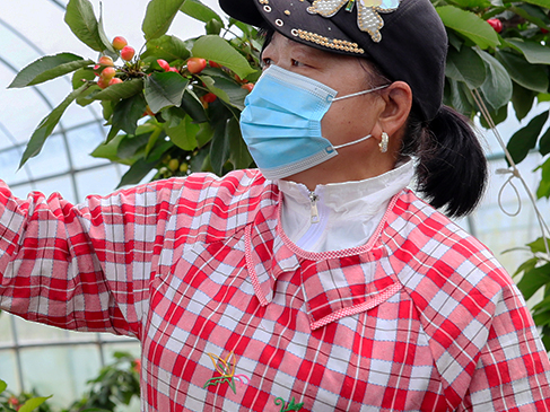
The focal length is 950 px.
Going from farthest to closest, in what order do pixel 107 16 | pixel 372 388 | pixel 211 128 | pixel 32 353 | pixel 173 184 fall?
pixel 32 353 → pixel 107 16 → pixel 211 128 → pixel 173 184 → pixel 372 388

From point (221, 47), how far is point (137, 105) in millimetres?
204

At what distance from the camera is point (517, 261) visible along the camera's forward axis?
4748mm

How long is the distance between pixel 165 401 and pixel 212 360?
0.33 ft

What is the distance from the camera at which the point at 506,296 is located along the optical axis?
1.22 meters

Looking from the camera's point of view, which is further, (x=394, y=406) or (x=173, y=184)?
(x=173, y=184)

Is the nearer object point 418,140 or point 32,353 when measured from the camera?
point 418,140

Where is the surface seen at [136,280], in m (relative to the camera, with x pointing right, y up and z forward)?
(-0.20, -0.11, 1.34)

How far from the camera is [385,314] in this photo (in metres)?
1.19

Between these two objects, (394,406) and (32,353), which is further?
(32,353)

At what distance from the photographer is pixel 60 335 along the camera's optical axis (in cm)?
689

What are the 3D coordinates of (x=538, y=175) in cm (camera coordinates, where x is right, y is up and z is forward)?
(123, 15, 469)

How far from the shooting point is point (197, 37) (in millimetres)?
1771

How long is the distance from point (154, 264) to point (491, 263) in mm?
446

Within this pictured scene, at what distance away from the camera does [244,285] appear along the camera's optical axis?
4.10 ft

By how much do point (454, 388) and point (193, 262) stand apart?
1.21ft

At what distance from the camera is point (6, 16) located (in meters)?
5.30

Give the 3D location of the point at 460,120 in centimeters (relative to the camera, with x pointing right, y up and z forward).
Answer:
(27, 13, 144)

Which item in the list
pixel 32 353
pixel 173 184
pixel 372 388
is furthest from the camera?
pixel 32 353

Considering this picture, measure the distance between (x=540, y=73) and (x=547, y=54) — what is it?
0.07 m

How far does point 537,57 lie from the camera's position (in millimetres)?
2055

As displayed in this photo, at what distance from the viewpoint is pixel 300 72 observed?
4.23 feet

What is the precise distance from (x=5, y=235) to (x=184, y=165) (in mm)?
973
